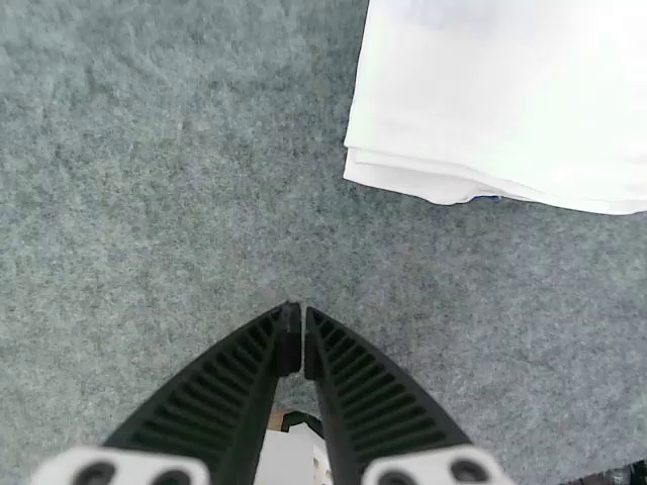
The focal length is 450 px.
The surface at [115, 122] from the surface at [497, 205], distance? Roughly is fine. Around 8 inches.
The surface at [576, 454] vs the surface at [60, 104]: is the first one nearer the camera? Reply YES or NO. NO
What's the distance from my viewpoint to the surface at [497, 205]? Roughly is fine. Its depth is about 10 inches.
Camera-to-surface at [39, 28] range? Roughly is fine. It's about 9 inches away.
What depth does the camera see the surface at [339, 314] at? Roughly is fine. The depth is 10 inches.
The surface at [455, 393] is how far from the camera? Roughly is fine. I'd estimate 10 inches.
